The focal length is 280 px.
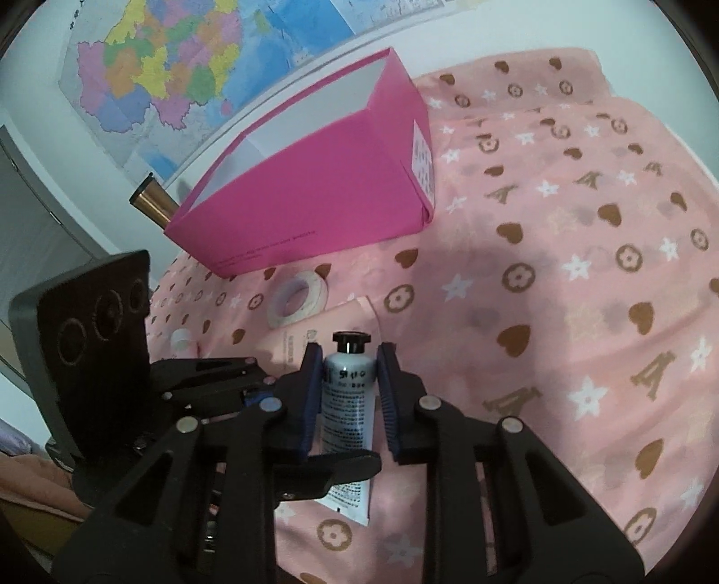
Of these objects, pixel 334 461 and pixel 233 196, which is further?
pixel 233 196

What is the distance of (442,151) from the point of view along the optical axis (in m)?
0.251

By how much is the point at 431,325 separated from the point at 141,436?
0.169 m

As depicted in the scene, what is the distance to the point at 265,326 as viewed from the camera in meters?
0.239

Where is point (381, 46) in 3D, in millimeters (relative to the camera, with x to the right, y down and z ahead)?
(34, -335, 269)

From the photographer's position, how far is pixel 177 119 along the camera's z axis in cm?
40.7

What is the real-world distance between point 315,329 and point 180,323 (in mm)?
284

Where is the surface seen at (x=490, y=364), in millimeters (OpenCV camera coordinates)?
(67, 37, 127)

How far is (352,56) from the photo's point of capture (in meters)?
0.289

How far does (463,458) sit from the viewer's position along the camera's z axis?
57 mm

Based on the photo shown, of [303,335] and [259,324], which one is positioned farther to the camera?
[259,324]

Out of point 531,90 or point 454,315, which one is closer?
point 454,315

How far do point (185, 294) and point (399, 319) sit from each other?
384 millimetres

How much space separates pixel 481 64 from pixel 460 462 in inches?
15.77

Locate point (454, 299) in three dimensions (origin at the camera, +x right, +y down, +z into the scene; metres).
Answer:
(0.058, 0.005, 0.161)

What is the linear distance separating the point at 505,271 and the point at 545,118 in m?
0.214

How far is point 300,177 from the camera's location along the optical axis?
180 millimetres

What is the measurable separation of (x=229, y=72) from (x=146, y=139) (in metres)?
0.333

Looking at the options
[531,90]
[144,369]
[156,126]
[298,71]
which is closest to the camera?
[144,369]

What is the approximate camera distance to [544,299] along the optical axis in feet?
0.427

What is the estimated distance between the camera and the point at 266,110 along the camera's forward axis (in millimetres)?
387

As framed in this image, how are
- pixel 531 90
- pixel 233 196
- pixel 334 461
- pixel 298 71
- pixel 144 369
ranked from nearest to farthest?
pixel 334 461
pixel 144 369
pixel 233 196
pixel 531 90
pixel 298 71

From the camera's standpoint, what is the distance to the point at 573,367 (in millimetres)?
100
